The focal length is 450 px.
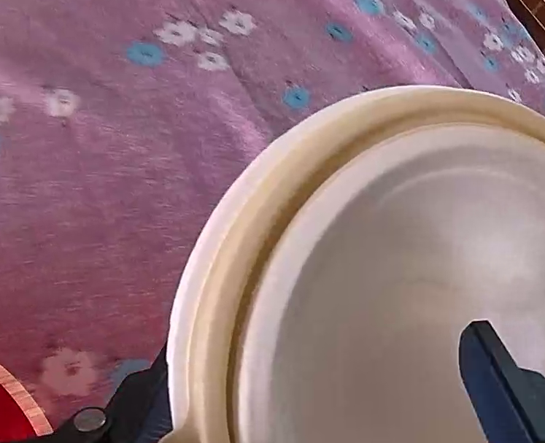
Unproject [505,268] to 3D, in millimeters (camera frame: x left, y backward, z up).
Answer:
(-74, -128, -15)

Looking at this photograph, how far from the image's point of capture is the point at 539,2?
0.87 metres

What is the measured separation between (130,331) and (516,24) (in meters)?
0.55

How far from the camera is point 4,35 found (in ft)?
0.78

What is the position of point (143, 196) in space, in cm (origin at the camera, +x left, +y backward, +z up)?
(6.9, -23.2, 1.3)

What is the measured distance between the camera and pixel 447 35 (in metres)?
0.42

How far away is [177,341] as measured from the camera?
87 millimetres

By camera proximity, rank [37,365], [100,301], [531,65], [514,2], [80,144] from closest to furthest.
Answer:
[37,365], [100,301], [80,144], [531,65], [514,2]

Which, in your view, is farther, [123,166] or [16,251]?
[123,166]

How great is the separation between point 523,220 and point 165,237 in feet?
0.55

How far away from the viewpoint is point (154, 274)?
0.22 meters

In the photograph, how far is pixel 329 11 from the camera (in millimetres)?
354

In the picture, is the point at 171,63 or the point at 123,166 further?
the point at 171,63

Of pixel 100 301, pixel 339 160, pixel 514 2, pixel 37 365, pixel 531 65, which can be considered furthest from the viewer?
pixel 514 2

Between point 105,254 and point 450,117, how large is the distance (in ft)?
0.57

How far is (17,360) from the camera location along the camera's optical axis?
0.18 meters

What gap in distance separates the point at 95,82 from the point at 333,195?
0.21 meters

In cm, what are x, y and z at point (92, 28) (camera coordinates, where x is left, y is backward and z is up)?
(12.4, -26.3, 12.6)

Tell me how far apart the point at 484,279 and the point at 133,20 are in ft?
0.89

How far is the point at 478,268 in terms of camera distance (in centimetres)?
13.0

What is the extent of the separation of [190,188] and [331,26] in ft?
0.66

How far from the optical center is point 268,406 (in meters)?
0.08

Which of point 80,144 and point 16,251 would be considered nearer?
point 16,251
